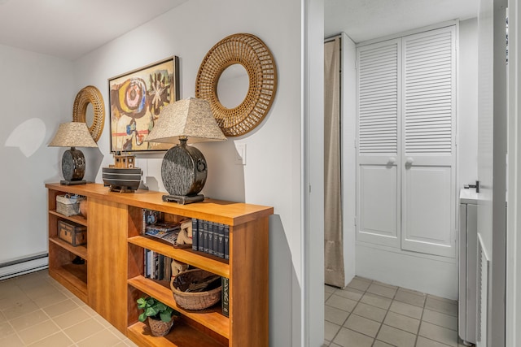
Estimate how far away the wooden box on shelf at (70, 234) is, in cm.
266.0
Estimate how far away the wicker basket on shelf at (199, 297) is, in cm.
154.6
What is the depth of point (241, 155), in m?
1.793
